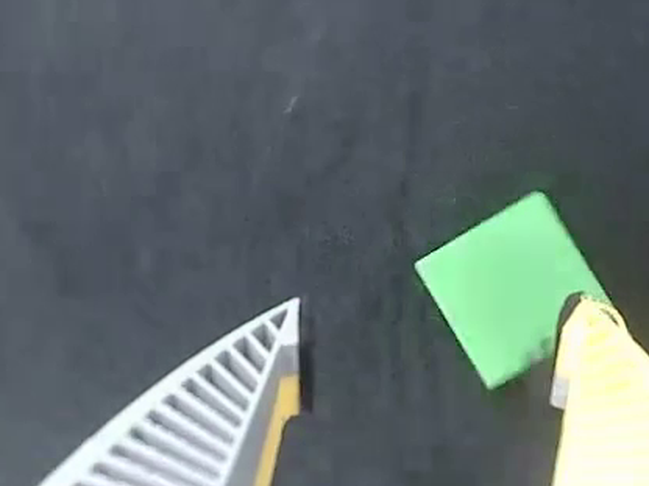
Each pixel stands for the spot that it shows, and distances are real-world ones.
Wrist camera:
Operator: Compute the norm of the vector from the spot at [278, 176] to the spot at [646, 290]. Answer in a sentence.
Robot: The distance of the spot at [278, 176] from the spot at [646, 290] is about 3.7 in.
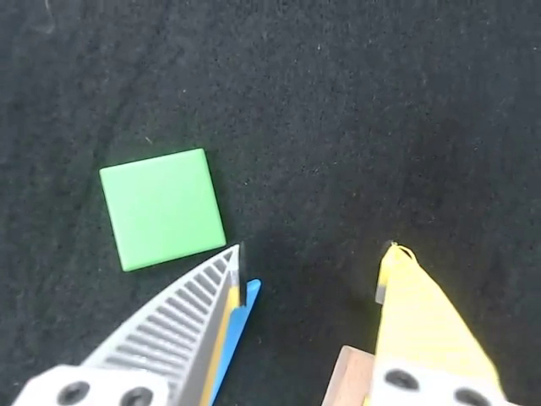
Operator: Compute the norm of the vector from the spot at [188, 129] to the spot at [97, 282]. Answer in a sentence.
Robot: The distance of the spot at [188, 129] from the spot at [97, 282] is about 2.4 in.
